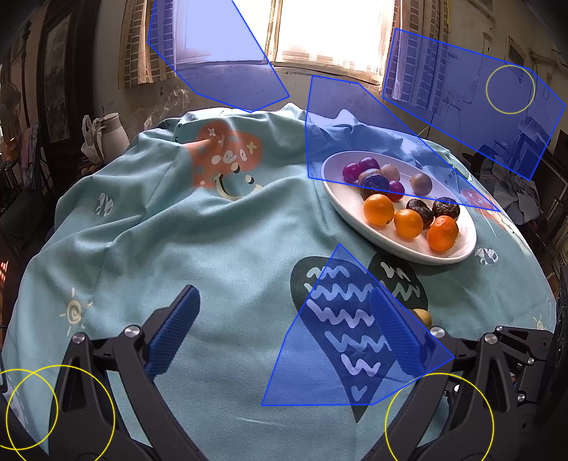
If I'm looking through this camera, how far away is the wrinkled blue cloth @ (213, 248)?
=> around 20.9 cm
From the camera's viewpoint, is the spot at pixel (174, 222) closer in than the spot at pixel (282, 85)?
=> yes
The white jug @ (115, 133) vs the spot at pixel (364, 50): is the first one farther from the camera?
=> no
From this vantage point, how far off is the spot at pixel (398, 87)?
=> around 68.1 cm
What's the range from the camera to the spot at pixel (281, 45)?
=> around 74.9 cm
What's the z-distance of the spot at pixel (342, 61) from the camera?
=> around 78.7 cm
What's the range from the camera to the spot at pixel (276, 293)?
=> around 17.7 cm
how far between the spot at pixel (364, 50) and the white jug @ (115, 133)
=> around 115.0 cm
